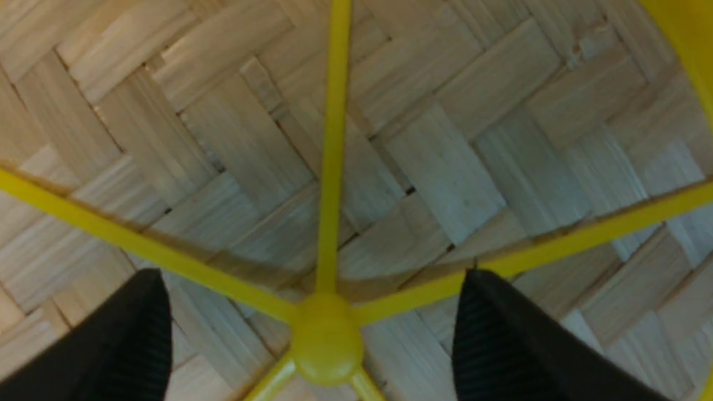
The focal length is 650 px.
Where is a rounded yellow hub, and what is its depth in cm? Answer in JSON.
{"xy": [328, 347], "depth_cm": 12.5}
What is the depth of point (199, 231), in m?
0.14
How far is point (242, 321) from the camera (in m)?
0.14
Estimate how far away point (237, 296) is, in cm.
13.7
